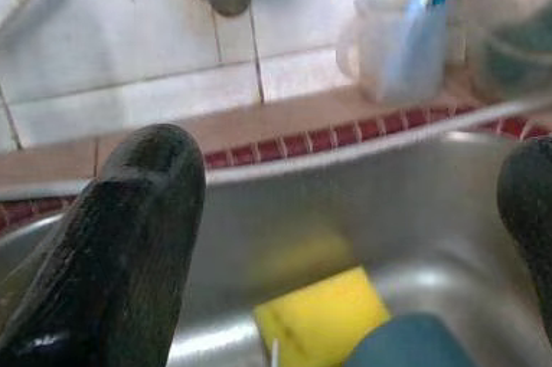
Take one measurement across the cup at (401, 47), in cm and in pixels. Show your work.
Actual size ≈ 8.7 cm
Endpoints: (339, 41), (445, 52)
Size in the image = √((445 - 339)² + (52 - 41)²) = 107 px
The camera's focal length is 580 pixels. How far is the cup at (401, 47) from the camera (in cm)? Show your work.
Depth = focal length × actual size / size in the image = 580 × 8.7 / 107 = 47.2 cm
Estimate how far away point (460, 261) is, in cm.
47.3
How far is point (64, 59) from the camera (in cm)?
42.2
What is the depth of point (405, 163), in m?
0.44
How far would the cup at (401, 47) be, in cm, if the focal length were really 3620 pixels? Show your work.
Depth = focal length × actual size / size in the image = 3620 × 8.7 / 107 = 294.3 cm
